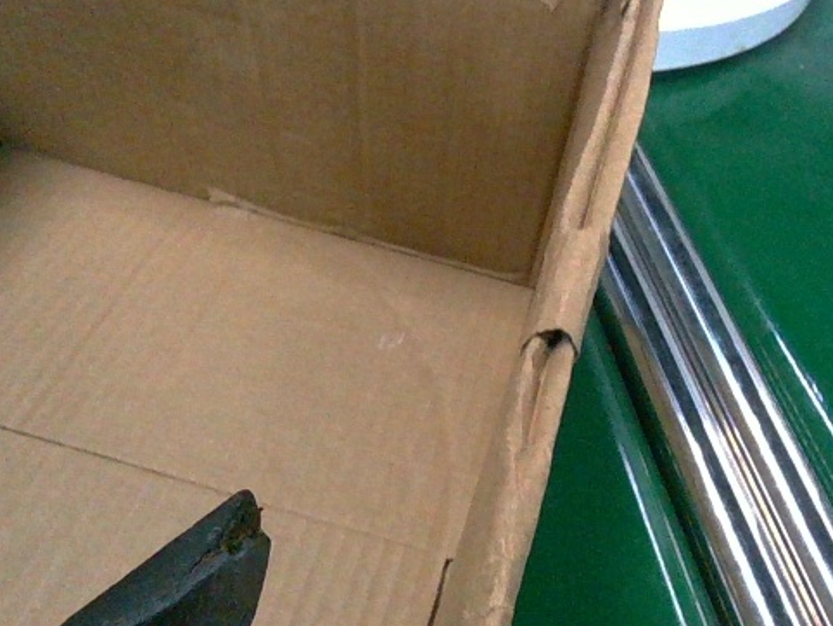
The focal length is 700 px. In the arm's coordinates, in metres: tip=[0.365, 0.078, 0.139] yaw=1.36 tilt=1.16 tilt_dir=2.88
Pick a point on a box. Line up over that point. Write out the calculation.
Box: at (279, 189)
Going straight down, the gripper lands at: (538, 541)
Offset right in the image ≈ -0.101 m
Offset up in the image ≈ 0.227 m
Image right, in the arm's axes = (cos(yaw), sin(yaw)) = (cos(1.36), sin(1.36)) = (0.209, 0.978)
Image up, in the arm's axes = (-sin(yaw), cos(yaw)) = (-0.978, 0.209)
Move = offset right · image right + offset up · image up = -0.101 · (0.209, 0.978) + 0.227 · (-0.978, 0.209) = (-0.243, -0.051) m
Goal = tip + move = (0.365, 0.078) + (-0.243, -0.051) = (0.122, 0.027) m
Length of the move = √((-0.243)² + (-0.051)²) = 0.248 m
Lined up before moving (within 0.02 m)? 0.248 ≥ 0.02, so no
